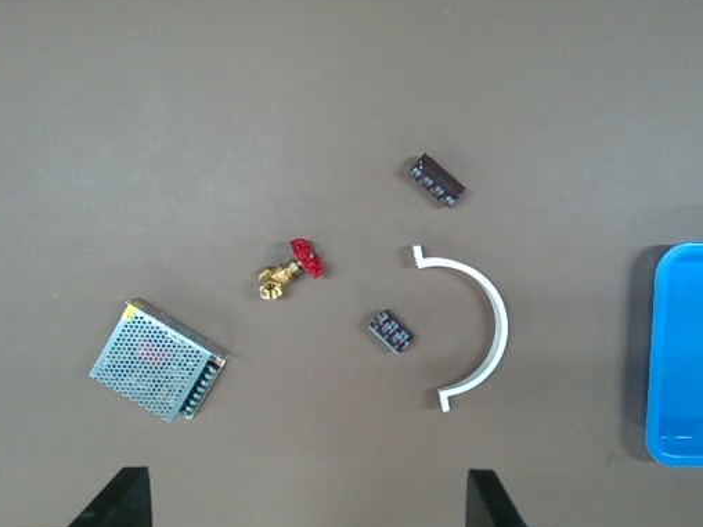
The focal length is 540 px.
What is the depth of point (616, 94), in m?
0.609
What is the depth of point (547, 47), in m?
0.604
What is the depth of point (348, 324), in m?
0.645
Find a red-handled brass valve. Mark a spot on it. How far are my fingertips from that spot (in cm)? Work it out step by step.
Where the fingertips would meet: pixel (308, 499), depth ≈ 16.4 cm
Red-handled brass valve: pixel (271, 277), depth ≈ 60.8 cm
Forward = object depth - fingertip depth = 60.8 - 16.4 = 44.4 cm
Right of the fingertips ≈ -6.9 cm
Down from the fingertips ≈ -8.4 cm
Total distance = √(forward² + right² + down²) = √(44.4² + (-6.9)² + (-8.4)²) = 45.7 cm
